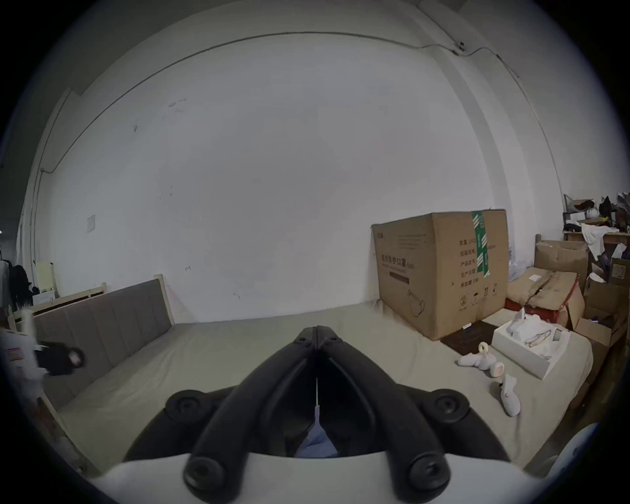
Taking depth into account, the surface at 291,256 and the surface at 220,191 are 643mm apart.
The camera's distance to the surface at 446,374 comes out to 393mm.
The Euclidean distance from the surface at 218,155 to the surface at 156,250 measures 828mm.
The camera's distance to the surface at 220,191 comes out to 1079mm.
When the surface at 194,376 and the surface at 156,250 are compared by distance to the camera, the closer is the surface at 194,376.
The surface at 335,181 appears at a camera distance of 1129mm.
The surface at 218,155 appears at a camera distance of 1060mm.
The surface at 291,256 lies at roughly 1139mm from the camera.
